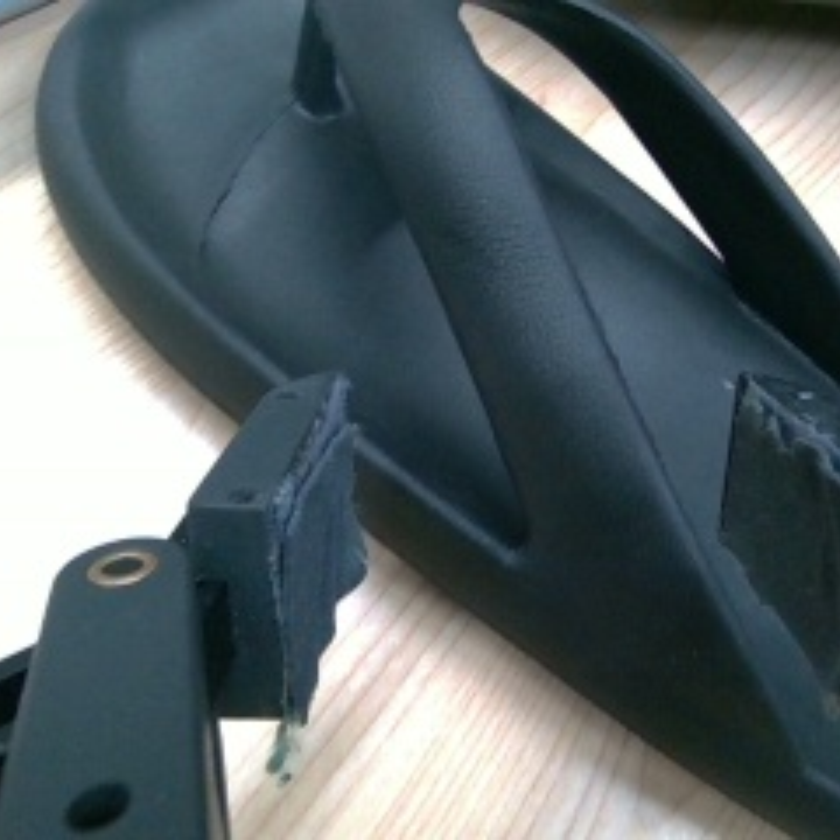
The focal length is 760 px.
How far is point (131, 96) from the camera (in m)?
0.172
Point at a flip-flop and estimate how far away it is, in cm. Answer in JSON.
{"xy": [337, 215], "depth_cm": 17.1}
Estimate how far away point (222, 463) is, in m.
0.079
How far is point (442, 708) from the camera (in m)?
0.148
